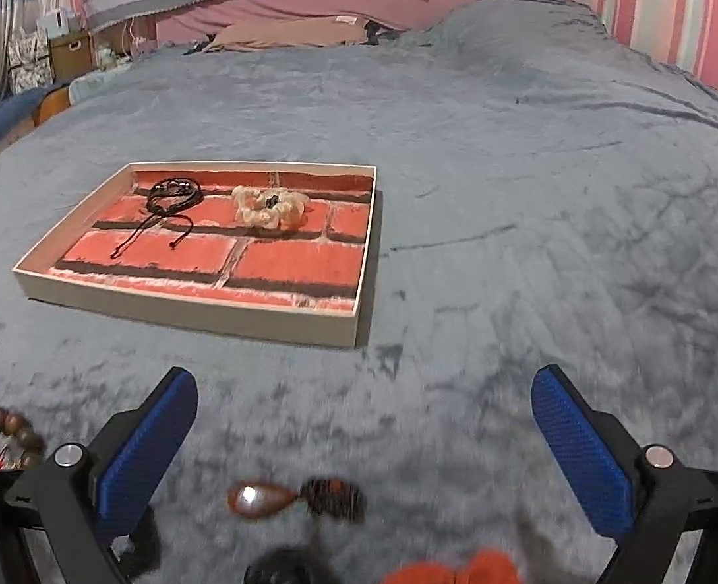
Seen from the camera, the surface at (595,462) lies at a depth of 73 mm.
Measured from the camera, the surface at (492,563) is 150 mm away.
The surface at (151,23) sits 1497 mm from the camera.
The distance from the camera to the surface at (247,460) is 221 mm.
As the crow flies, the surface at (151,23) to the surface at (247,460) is 2126 mm.
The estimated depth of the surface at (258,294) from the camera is 326 mm.
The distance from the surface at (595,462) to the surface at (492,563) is 117 mm.
